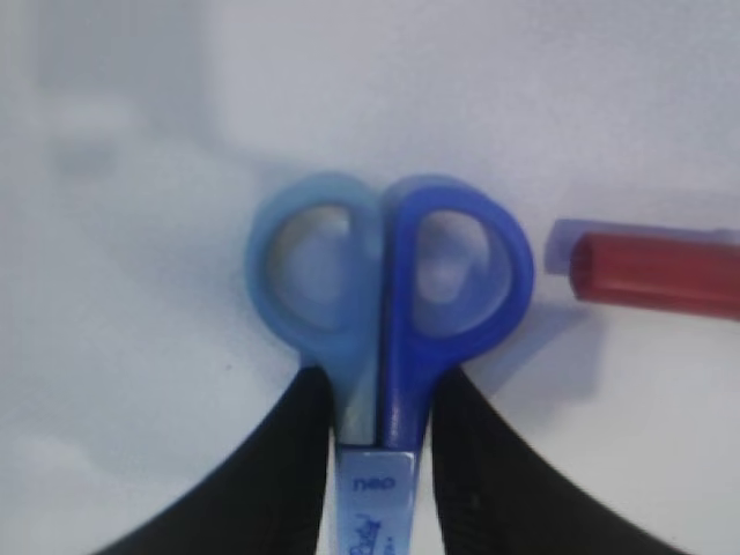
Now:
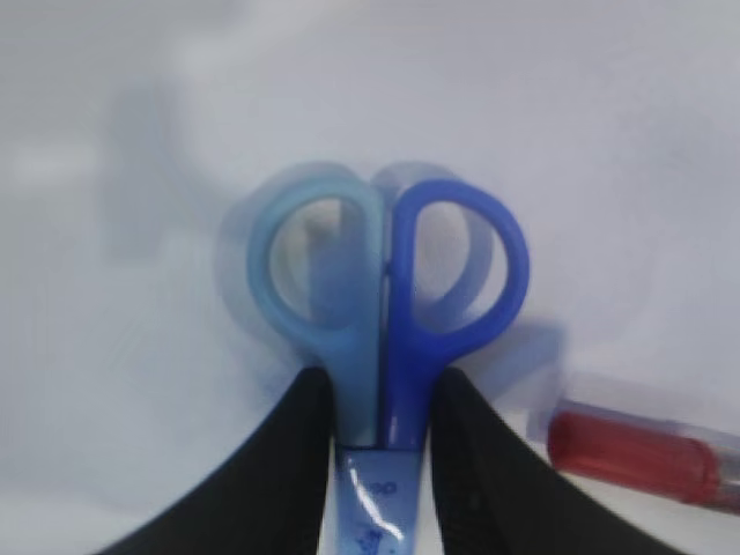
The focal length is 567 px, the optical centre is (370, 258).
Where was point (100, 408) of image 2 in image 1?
[57, 297]
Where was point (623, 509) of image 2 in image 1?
[668, 339]
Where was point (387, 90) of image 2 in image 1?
out of view
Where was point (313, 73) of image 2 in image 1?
out of view
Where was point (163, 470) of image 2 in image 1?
[141, 354]
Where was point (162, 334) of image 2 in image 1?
[98, 207]
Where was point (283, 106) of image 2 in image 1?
out of view
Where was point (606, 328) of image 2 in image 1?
[625, 122]
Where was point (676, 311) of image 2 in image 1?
[717, 85]
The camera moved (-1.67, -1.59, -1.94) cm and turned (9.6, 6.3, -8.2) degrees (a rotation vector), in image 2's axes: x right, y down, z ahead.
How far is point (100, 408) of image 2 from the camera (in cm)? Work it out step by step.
Match in image 1: (57, 297)
Lens distortion: small
Without the rotation = (57, 297) rotated by (-9.6, -6.3, 8.2) degrees = (-47, 346)
Disparity in x = -47 − 100 = -147 px
Pixels from centre = -47 − 370 = -417 px
Depth = (focal length × move right − pixels from centre × move ahead) ÷ disparity = (567 × (-1.67) − (-417) × (-1.94)) ÷ (-147) = (-946.89 − 808.98) ÷ (-147) = -1755.87 ÷ (-147) = 11.9 cm
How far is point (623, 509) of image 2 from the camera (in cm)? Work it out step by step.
Match in image 1: (668, 339)
Lens distortion: small
Without the rotation = (668, 339) rotated by (-9.6, -6.3, 8.2) degrees = (583, 470)
Disparity in x = 583 − 623 = -40 px
Pixels from centre = 583 − 370 = 213 px
Depth = (focal length × move right − pixels from centre × move ahead) ÷ disparity = (567 × (-1.67) − 213 × (-1.94)) ÷ (-40) = (-946.89 − (-413.22)) ÷ (-40) = -533.67 ÷ (-40) = 13.3 cm
